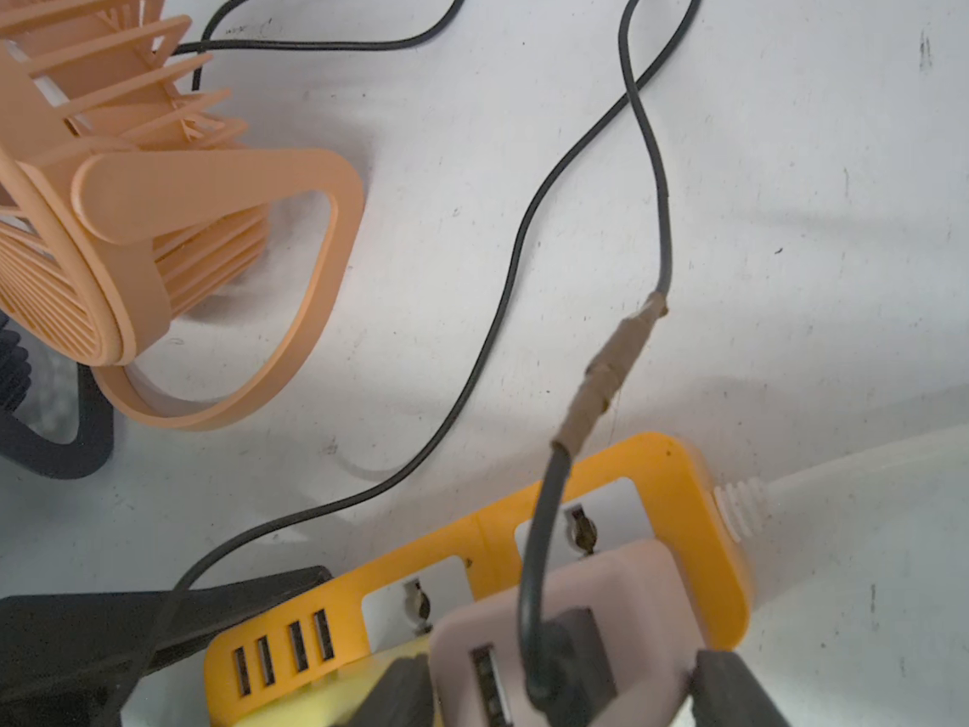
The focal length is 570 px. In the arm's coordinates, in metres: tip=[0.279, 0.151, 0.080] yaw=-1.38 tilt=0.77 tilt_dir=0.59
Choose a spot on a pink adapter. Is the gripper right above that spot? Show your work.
Pink adapter: at (635, 687)
Going straight down, the gripper lands at: (545, 675)
Offset right in the image ≈ 0.016 m
Offset up in the image ≈ 0.002 m
Image right, in the arm's axes = (cos(yaw), sin(yaw)) = (cos(-1.38), sin(-1.38)) = (0.190, -0.982)
Image up, in the arm's axes = (-sin(yaw), cos(yaw)) = (0.982, 0.190)
Move = offset right * image right + offset up * image up = 0.016 * (0.190, -0.982) + 0.002 * (0.982, 0.190) = (0.005, -0.015) m
New position = tip + move = (0.279, 0.151) + (0.005, -0.015) = (0.284, 0.136) m
Distance to move = sqrt(0.005^2 + (-0.015)^2) = 0.016 m
Lined up (within 0.02 m)? 0.016 < 0.02, so yes
